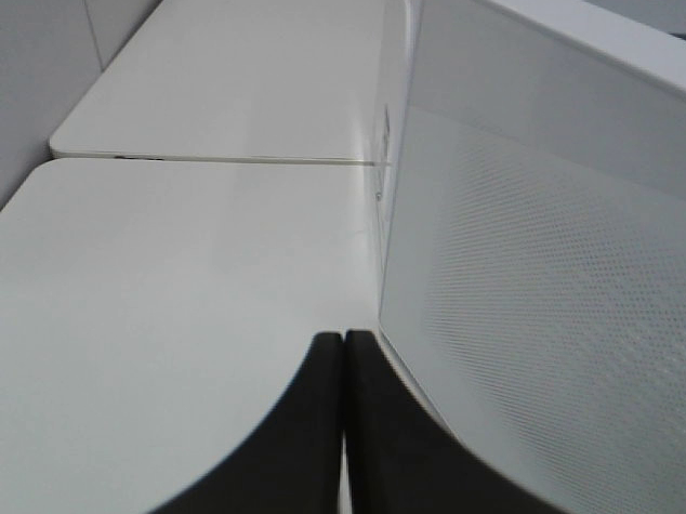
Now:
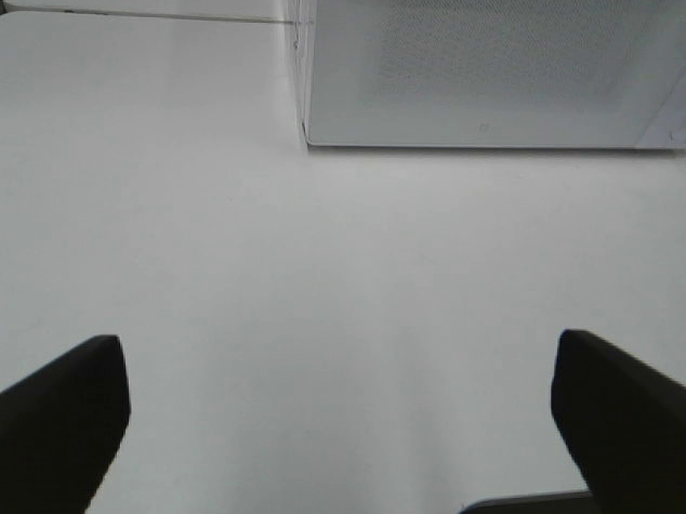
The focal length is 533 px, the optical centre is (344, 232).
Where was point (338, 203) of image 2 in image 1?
hidden
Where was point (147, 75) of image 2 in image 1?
[196, 237]
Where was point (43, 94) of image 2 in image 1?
[69, 266]
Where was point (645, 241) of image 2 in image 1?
out of view
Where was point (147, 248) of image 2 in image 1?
out of view
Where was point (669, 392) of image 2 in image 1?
on the gripper
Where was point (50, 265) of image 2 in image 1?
out of view
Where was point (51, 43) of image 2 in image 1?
[92, 197]
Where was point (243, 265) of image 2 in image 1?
out of view
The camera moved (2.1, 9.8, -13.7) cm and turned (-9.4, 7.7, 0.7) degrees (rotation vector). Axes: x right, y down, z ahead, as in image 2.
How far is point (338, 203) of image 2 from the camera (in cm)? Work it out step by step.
Same point in image 1: hidden, so can't triangulate
Estimated depth ≈ 46.8 cm
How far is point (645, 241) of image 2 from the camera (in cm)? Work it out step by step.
Same point in image 1: out of view, so can't triangulate
Estimated depth ≈ 46.4 cm
